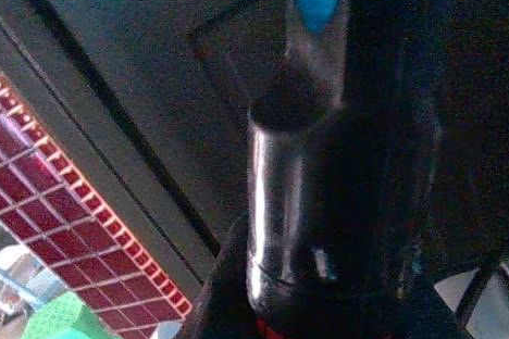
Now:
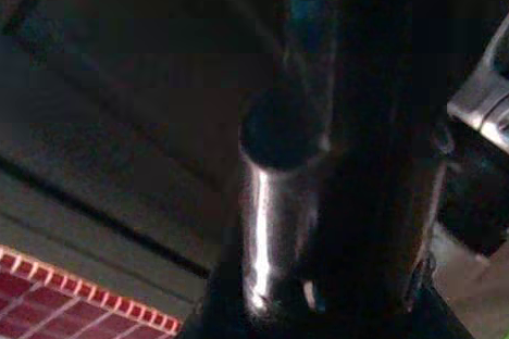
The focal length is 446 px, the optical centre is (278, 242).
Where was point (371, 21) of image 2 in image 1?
on the gripper
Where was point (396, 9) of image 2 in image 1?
on the gripper
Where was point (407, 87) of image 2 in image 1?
on the gripper
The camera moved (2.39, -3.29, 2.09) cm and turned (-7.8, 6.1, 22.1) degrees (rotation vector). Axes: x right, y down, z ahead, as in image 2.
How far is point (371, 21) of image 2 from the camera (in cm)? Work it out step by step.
Same point in image 1: it moves with the camera, so can't triangulate
Depth ≈ 5.5 cm
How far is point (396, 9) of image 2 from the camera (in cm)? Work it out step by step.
Same point in image 1: it moves with the camera, so can't triangulate
Depth ≈ 5.4 cm
